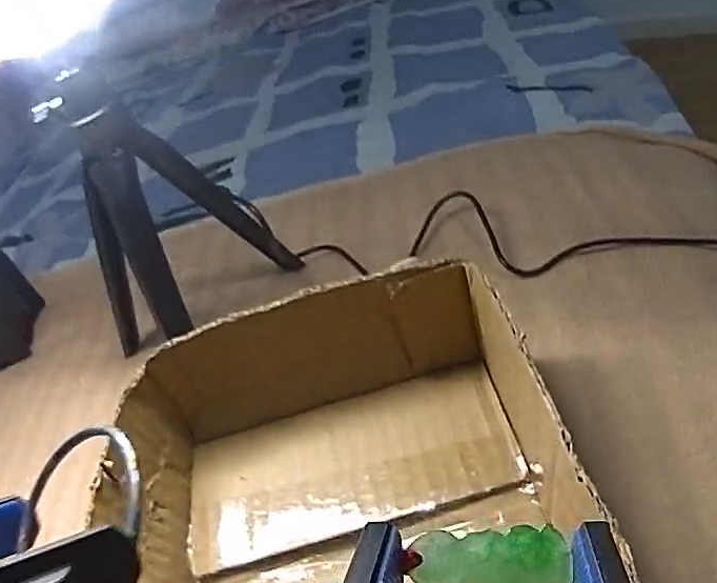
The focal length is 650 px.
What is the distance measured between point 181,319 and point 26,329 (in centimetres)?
22.8

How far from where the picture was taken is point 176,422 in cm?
30.4

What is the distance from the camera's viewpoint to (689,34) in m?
1.38

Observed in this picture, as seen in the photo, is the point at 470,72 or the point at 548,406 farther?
the point at 470,72

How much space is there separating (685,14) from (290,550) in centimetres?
159.4

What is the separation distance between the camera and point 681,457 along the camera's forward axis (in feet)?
0.78

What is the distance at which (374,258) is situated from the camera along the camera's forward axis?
15.91 inches

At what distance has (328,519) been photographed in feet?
0.85

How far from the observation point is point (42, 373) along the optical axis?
0.44 m

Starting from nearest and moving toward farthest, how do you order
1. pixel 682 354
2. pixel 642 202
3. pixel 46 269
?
pixel 682 354
pixel 642 202
pixel 46 269

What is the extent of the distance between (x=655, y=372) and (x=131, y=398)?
240mm

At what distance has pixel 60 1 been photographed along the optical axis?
0.25 meters

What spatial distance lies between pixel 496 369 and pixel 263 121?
1.669 feet

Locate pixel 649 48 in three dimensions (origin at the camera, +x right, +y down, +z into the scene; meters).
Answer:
(0.656, -0.597, 1.350)

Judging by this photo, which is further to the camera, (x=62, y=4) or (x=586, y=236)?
(x=586, y=236)

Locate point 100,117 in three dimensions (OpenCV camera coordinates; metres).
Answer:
(-0.131, -0.088, 0.299)

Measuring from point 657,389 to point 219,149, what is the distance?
53.9 centimetres

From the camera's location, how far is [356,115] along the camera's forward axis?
0.63 metres

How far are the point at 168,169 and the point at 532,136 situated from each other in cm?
27.3

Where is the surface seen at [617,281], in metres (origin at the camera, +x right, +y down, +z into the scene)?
(0.138, -0.007, 0.328)

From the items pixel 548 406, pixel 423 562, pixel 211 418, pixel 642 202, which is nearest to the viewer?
pixel 423 562

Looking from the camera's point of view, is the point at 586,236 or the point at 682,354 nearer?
the point at 682,354

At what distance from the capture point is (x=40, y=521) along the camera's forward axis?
0.33 metres
